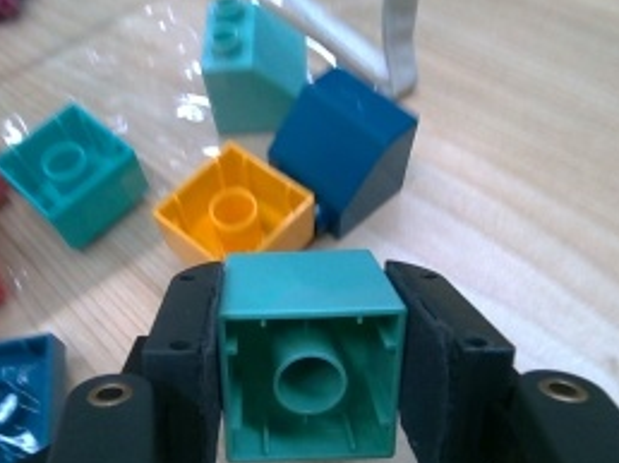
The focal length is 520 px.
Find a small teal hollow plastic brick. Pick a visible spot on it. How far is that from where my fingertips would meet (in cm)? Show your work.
Where the fingertips would meet: at (299, 297), depth ≈ 11.2 cm
Small teal hollow plastic brick: at (73, 169), depth ≈ 16.0 cm
Forward = object depth − fingertip depth = 16.0 − 11.2 = 4.8 cm
Right of the fingertips ≈ -6.6 cm
Down from the fingertips ≈ -3.7 cm
Distance = √(forward² + right² + down²) = √(4.8² + (-6.6)² + (-3.7)²) = 9.0 cm
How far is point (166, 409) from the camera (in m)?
0.07
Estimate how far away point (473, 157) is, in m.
0.17
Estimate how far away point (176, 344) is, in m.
0.07
